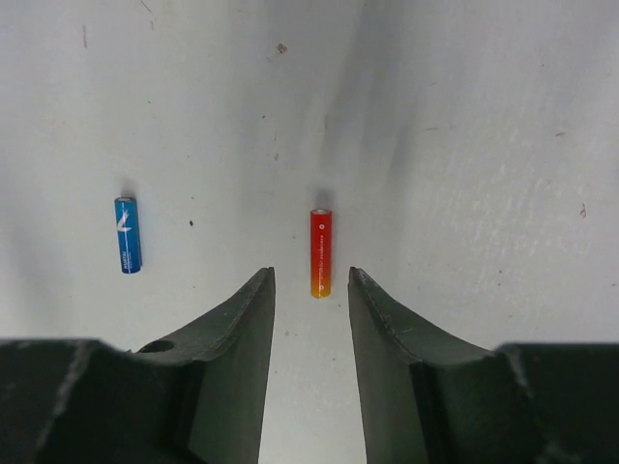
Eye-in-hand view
Question: Between the spot at (54, 218) and the spot at (536, 231), how far is it, in centimeters?
Answer: About 26.3 cm.

Question: Between the spot at (232, 142) and the spot at (343, 165), how far is it, in centimeters?
Answer: About 5.6 cm.

Question: Between the spot at (568, 293) and the spot at (200, 43), how far is it, in centimeters?
Answer: About 20.1 cm.

Question: The spot at (568, 293) — depth, in centimeters?
Answer: About 16.5 cm.

